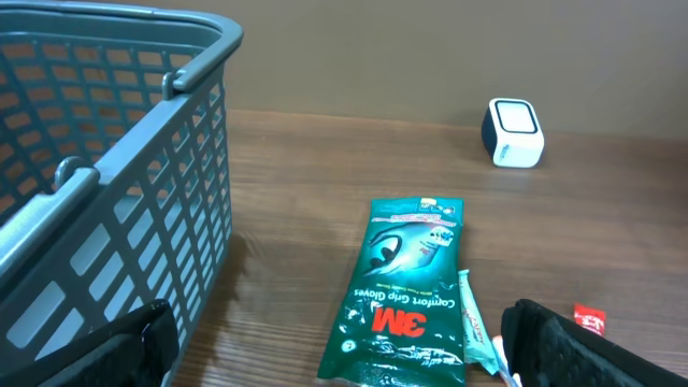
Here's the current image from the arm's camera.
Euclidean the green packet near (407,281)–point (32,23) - 469 millimetres
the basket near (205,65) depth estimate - 254 millimetres
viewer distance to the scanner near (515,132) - 639 millimetres
